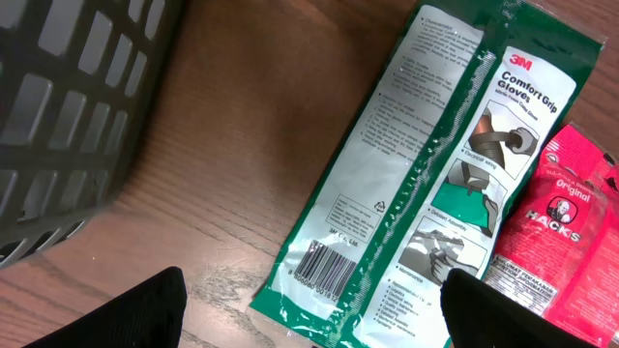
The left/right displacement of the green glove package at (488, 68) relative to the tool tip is 12.9 centimeters to the right.
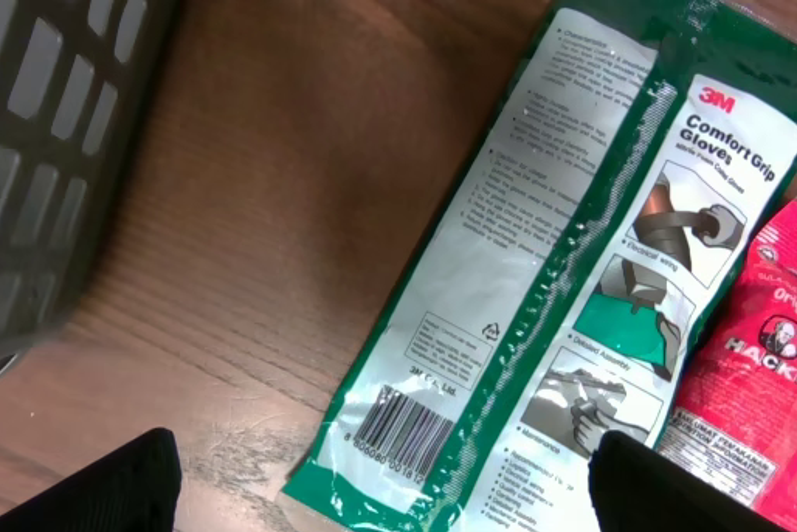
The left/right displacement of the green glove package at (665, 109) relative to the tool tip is 12.9 centimeters to the right.
